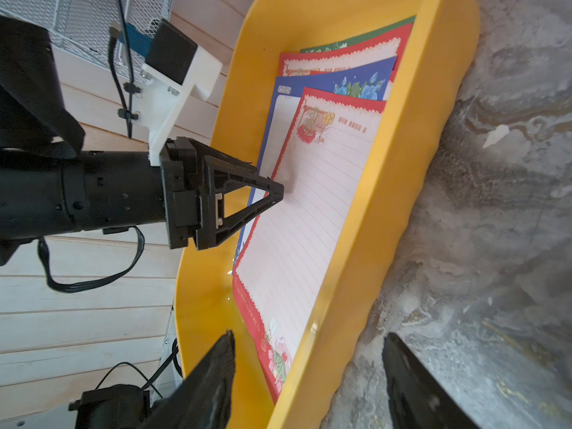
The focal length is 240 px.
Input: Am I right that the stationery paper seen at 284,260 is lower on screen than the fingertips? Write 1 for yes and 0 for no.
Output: 0.
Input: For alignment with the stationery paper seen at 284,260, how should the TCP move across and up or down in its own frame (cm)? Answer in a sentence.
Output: The alignment correction needed for the stationery paper seen at 284,260 in the gripper's frame is 2.8 centimeters to the left and 6.1 centimeters down.
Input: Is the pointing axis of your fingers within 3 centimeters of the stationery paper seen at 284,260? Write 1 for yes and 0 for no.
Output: 0
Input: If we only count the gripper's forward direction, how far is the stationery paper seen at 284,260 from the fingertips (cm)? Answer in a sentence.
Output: The fingertips would draw level with the stationery paper seen at 284,260 after a forward move of 13.3 centimeters.
